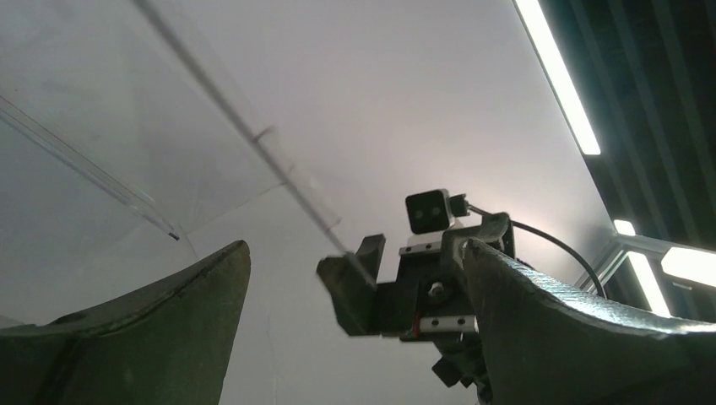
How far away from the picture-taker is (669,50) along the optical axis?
4.945ft

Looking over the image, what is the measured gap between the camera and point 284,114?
1.531ft

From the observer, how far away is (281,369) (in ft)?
1.713

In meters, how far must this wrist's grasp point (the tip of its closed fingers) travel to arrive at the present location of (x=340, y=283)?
0.107

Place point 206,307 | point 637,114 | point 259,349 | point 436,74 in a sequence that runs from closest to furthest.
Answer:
point 206,307 < point 259,349 < point 436,74 < point 637,114

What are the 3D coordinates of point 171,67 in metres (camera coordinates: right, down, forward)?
(-0.213, -0.155, 0.408)

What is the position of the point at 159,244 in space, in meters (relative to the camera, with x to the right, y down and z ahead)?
(-0.240, 0.048, 0.431)

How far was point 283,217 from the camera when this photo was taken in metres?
0.487

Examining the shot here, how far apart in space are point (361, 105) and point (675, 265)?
65.1 centimetres

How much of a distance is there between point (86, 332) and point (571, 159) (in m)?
0.800

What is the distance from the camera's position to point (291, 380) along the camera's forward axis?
1.744 ft

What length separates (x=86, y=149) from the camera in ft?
1.274

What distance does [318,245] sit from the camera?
0.514 m

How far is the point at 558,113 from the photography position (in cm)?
67.2

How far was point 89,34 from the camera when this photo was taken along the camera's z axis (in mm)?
374

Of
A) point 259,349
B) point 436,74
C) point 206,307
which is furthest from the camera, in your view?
point 436,74

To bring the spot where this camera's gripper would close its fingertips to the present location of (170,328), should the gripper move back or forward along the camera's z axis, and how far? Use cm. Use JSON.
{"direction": "back", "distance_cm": 6.3}

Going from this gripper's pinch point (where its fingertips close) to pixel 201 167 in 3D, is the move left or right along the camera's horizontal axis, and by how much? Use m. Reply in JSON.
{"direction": "left", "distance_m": 0.190}

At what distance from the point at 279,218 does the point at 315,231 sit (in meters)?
0.053

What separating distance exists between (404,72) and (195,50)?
279 mm

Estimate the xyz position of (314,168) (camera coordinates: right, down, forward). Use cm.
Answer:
(-6.2, -4.8, 49.3)

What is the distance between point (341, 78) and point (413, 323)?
1.128 ft

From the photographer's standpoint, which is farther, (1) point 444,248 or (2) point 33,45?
(2) point 33,45

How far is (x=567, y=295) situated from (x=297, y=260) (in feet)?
1.453

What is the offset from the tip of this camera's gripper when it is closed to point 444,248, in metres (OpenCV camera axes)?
(0.074, 0.021, 0.162)

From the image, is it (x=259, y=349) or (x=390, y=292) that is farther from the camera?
(x=259, y=349)

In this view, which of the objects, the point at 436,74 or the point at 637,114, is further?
the point at 637,114
